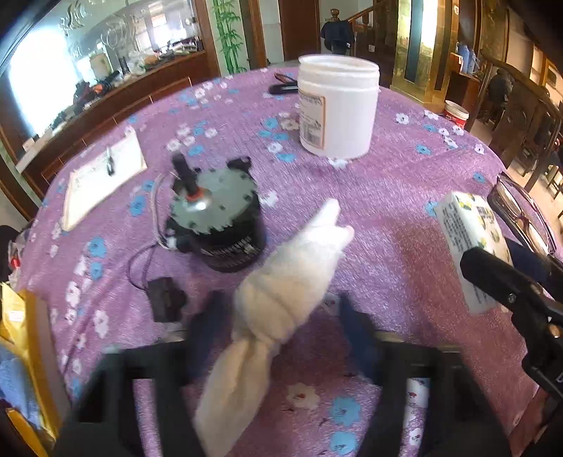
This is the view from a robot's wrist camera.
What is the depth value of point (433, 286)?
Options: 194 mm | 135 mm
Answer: 135 mm
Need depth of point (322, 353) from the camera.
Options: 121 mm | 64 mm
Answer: 121 mm
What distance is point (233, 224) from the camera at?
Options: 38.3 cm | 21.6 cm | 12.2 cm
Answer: 12.2 cm
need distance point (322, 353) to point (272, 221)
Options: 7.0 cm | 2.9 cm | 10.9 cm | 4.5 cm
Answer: 10.9 cm
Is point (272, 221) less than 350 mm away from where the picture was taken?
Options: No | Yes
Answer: Yes
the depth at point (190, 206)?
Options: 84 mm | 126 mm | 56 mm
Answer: 126 mm
